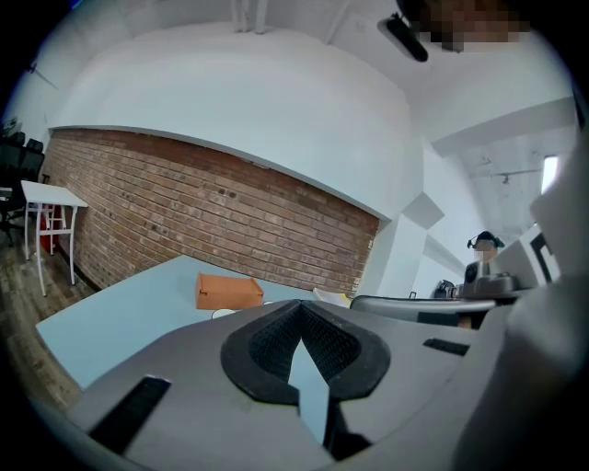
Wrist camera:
The surface at column 348, row 201 sits 0.836 m from the camera.
The scene depth at the surface at column 360, row 178 is 0.778 m.
From where the picture was taken, the surface at column 230, row 210 is about 0.761 m away.
The vector from the surface at column 179, row 279 to the surface at column 216, row 248 has a length of 0.308 m.
As the crow flies, the surface at column 360, row 178 to the surface at column 230, row 210 is 0.805 m.
The range from the camera to the surface at column 179, row 279 is 0.465 m.
